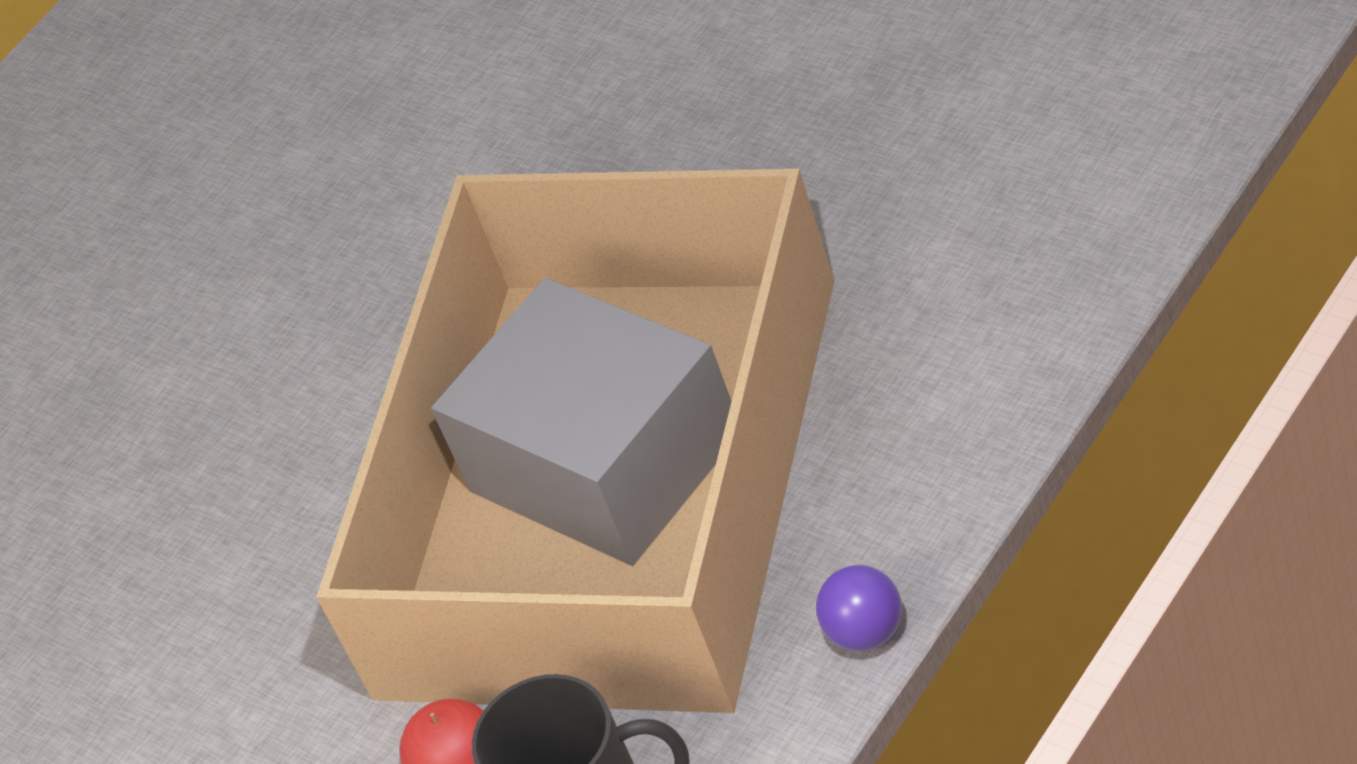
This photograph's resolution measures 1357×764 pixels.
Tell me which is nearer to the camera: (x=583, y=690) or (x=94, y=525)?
(x=583, y=690)

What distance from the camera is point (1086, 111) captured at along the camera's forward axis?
2.45 metres

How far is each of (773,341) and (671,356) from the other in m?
0.07

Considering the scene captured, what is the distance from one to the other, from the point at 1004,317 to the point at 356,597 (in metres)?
0.52

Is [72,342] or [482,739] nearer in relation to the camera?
[482,739]

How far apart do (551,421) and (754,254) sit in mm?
233

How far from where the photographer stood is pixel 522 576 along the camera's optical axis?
2.29 metres

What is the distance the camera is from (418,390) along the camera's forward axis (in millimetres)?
2311

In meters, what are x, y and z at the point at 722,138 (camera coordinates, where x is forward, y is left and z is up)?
(2.528, -0.034, 0.188)

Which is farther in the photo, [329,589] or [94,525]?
[94,525]

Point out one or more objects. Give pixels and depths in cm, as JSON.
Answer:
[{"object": "ball", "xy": [859, 608], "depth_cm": 213.9}]

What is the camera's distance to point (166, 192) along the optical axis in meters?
2.65

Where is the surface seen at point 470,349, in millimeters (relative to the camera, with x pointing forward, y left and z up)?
(2404, 152, 24)

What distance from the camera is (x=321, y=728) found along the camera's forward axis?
2.25 meters

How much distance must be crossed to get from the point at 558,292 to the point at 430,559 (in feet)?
0.69

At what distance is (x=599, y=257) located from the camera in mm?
2425

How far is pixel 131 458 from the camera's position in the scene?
2.46 meters

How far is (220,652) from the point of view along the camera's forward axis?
2.32 metres
